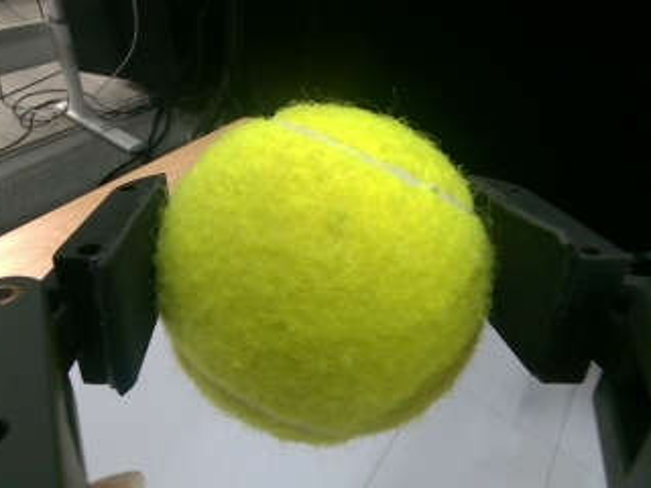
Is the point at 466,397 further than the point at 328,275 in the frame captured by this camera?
Yes

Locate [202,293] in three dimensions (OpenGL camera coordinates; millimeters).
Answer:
(-24, -10, -84)

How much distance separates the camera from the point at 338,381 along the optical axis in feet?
0.264

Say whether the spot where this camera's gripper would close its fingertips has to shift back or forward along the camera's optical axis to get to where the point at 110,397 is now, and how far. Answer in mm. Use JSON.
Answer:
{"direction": "forward", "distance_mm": 179}

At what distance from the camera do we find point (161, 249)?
92 millimetres

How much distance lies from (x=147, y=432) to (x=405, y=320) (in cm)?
25.8

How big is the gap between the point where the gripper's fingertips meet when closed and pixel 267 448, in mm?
225

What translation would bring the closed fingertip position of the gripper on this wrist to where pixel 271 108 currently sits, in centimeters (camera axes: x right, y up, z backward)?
(-19.0, 48.0, -146.5)

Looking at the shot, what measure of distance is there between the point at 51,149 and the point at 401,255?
76.44 inches

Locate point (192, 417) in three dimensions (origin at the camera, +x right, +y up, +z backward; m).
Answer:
(-0.089, -0.117, -0.288)

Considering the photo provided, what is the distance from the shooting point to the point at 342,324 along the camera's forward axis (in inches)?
3.05

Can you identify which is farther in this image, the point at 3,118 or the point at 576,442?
the point at 3,118

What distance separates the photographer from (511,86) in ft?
3.319

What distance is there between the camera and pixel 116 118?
1.871 meters

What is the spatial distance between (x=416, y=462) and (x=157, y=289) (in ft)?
0.850

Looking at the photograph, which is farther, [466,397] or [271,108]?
[271,108]

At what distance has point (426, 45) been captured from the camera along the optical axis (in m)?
1.116

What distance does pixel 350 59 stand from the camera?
130.8cm

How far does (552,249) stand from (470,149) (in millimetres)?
1140

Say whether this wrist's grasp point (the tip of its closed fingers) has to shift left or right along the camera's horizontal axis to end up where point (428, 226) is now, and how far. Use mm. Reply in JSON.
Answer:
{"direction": "right", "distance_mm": 23}

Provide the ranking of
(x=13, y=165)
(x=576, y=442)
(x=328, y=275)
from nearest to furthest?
1. (x=328, y=275)
2. (x=576, y=442)
3. (x=13, y=165)

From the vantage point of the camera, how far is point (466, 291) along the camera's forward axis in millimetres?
87

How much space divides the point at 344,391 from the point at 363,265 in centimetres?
2.4

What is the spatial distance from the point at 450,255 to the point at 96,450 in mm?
272

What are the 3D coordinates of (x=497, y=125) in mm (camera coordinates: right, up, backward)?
(402, 280, -1075)

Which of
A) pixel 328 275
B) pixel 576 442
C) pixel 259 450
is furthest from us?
pixel 576 442

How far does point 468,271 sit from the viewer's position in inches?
3.46
